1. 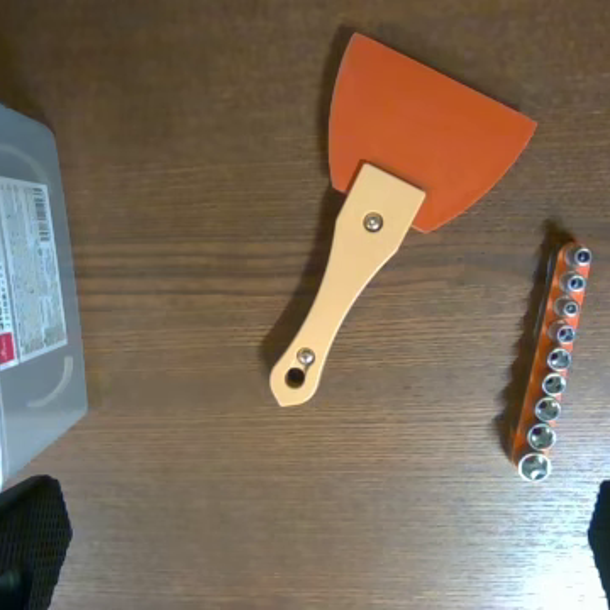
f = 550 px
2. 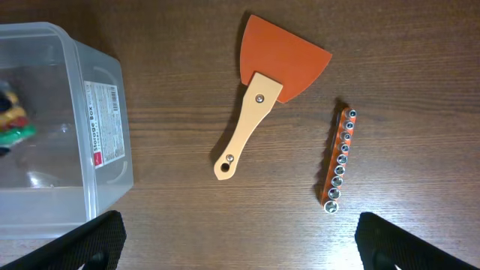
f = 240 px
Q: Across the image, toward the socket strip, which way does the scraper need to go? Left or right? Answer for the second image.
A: Right.
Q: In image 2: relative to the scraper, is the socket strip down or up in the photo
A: Down.
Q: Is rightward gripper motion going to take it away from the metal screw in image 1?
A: No.
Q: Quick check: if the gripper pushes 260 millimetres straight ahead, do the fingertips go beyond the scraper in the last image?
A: Yes.
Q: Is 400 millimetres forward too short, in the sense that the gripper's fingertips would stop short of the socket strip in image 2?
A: No.
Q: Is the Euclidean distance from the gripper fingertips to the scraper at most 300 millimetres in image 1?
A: Yes.
